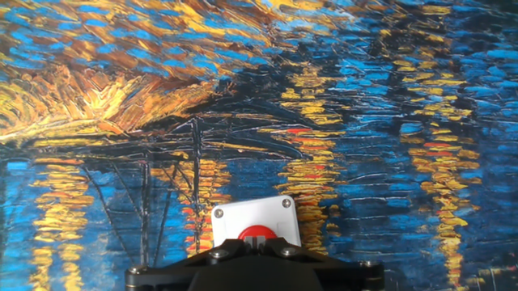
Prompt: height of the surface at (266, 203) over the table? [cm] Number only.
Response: 6.0

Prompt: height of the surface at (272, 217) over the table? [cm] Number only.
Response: 6.1

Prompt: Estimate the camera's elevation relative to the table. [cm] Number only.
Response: 35.2

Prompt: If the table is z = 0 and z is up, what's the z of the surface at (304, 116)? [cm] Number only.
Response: 0.0

